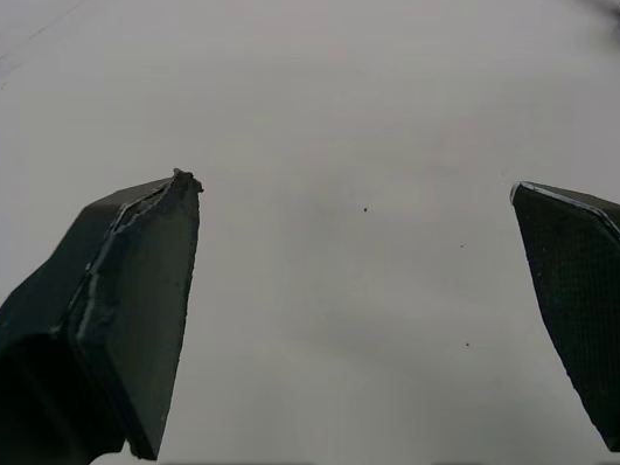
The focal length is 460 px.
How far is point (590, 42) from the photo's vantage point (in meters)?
0.169

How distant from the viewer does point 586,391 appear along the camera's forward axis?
7.3cm

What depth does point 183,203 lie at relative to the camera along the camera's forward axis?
3.59 inches

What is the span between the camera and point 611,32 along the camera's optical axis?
0.167 meters

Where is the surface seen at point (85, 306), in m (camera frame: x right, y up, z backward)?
(-0.028, -0.009, -0.058)

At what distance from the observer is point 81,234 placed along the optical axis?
67 millimetres

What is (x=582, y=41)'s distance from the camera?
0.559 feet

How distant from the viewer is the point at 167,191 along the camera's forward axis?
3.21 inches

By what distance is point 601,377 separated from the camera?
69mm

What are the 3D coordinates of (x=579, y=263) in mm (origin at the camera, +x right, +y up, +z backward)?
(45, -5, -74)

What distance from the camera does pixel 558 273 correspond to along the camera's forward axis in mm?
81

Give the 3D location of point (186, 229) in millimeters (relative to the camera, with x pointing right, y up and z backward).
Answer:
(-24, 1, -92)
